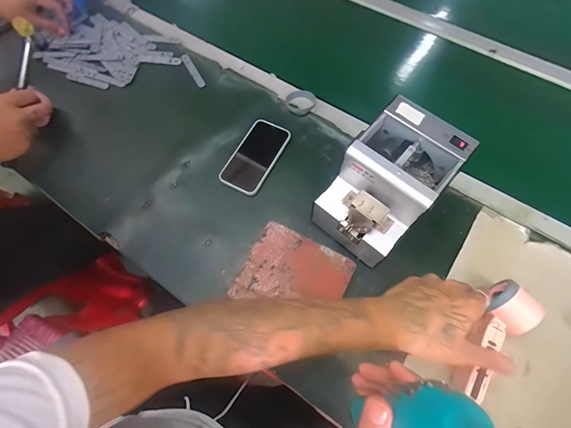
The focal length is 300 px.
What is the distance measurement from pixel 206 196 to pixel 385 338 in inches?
13.82

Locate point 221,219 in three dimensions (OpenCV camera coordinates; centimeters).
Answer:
(-10.6, 0.9, 50.8)

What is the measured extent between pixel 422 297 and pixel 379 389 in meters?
0.114

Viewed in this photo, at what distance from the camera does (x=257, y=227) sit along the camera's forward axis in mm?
502

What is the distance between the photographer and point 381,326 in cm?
32.0

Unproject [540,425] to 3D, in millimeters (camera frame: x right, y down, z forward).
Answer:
(318, 264, 380)

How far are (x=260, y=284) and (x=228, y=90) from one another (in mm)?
401

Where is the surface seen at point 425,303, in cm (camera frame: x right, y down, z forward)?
(15.3, 9.8, 33.3)

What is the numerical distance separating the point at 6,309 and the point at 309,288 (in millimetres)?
696

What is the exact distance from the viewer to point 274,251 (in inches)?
17.40

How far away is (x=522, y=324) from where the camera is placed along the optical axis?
14.82 inches

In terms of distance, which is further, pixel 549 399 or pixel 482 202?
pixel 482 202

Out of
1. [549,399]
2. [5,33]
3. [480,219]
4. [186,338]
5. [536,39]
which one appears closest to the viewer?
[186,338]

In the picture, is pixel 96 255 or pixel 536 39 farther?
pixel 536 39

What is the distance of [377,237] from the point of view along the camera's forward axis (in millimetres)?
413

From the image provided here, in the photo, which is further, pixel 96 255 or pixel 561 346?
pixel 96 255

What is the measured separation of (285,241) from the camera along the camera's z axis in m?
0.447

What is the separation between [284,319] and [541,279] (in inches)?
16.16

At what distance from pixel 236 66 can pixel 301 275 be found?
1.509 ft

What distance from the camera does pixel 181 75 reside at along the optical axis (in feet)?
2.032

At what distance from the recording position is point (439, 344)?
314 mm

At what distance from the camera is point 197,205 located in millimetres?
516

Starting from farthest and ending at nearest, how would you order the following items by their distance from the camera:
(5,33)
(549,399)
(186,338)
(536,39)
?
(536,39) > (5,33) > (549,399) > (186,338)
